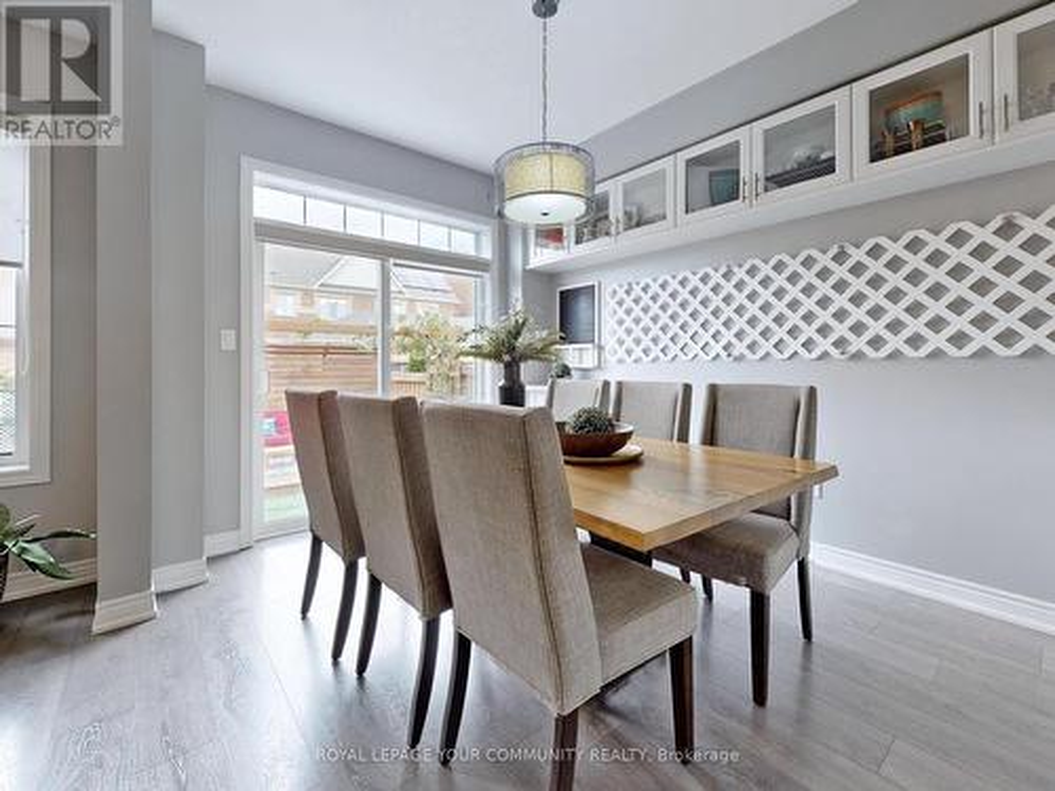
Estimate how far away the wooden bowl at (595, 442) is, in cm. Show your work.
Edge pixels: (557, 431), (633, 434)
Real span ≈ 25.8 cm
Span in the image = sqrt((633 - 557)^2 + (434 - 431)^2) = 76 px
Focal length ≈ 480 px
Distance = focal length * real span / span in the image = 480 * 25.8 / 76 = 162.9 cm
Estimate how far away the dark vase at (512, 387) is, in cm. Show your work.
Edge pixels: (512, 361), (512, 406)
Real span ≈ 20.0 cm
Span in the image = 406 - 361 = 45 px
Distance = focal length * real span / span in the image = 480 * 20.0 / 45 = 213.3 cm
